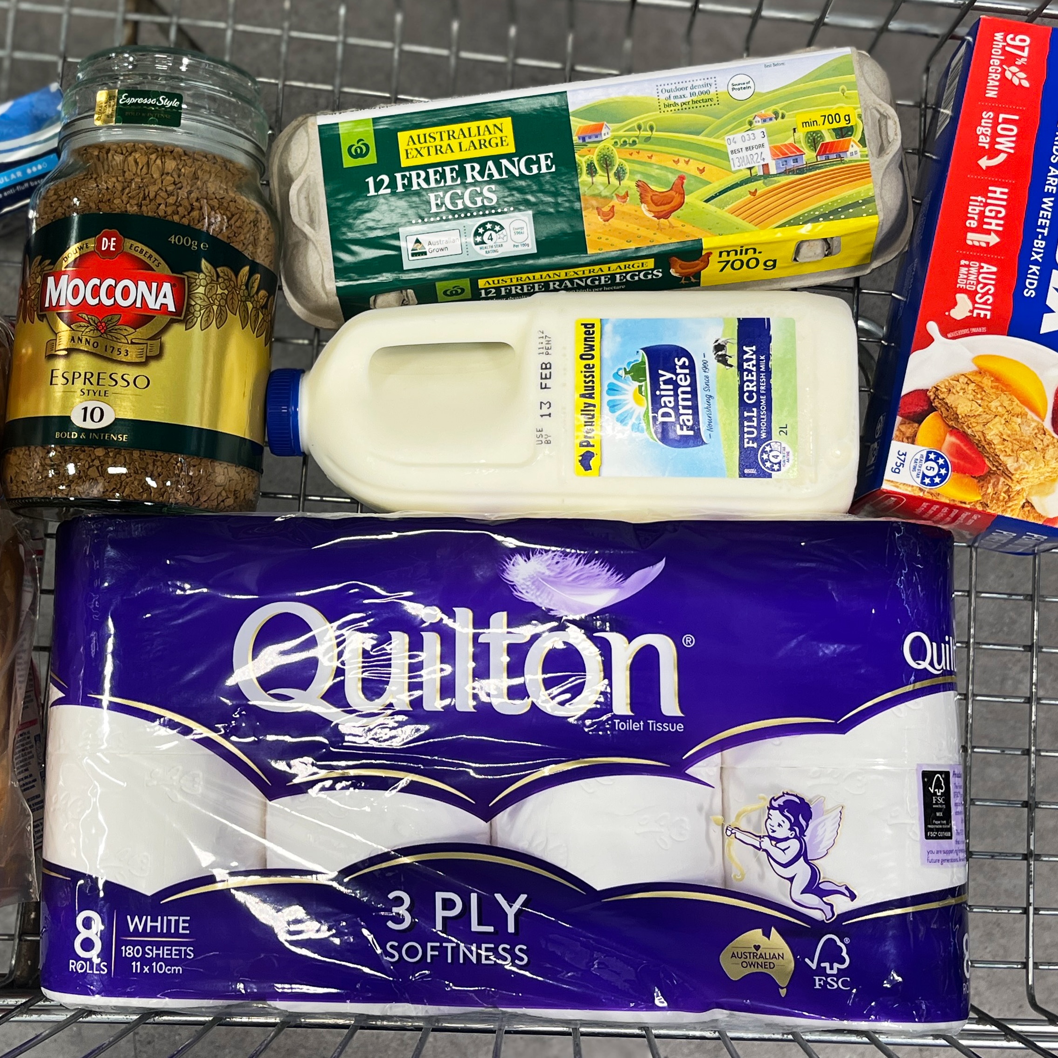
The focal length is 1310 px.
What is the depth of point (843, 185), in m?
0.573
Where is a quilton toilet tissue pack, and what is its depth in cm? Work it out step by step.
Position in the image: (508, 772)
Opposite edges: (49, 757), (960, 780)
Span in the image = √((960 − 49)² + (780 − 757)²) = 911 px
Real span ≈ 38.5 cm
Depth = focal length × real span / span in the image = 1310 × 38.5 / 911 = 55.4 cm
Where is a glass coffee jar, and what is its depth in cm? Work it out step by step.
Position in the image: (147, 296)
Opposite edges: (121, 507), (173, 51)
Span in the image = √((173 − 121)² + (507 − 51)²) = 459 px
Real span ≈ 19.3 cm
Depth = focal length × real span / span in the image = 1310 × 19.3 / 459 = 55.1 cm
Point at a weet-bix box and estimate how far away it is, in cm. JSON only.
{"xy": [1024, 287], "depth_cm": 56.2}
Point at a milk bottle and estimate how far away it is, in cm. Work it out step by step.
Position in the image: (583, 403)
Opposite edges: (267, 409), (854, 403)
Span in the image = √((854 − 267)² + (409 − 403)²) = 587 px
Real span ≈ 25.3 cm
Depth = focal length × real span / span in the image = 1310 × 25.3 / 587 = 56.5 cm
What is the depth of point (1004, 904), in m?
0.725
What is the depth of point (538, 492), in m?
0.562
